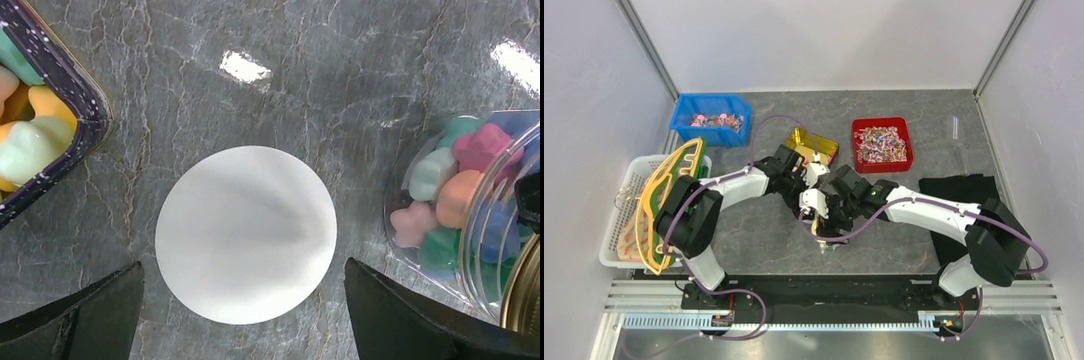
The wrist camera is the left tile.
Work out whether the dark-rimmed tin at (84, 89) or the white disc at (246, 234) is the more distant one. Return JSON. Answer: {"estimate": "white disc"}
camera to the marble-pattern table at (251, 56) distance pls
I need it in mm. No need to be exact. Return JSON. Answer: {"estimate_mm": 140}
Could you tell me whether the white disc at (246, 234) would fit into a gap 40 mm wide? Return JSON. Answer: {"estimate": false}
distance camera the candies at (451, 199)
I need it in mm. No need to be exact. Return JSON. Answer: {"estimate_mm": 142}
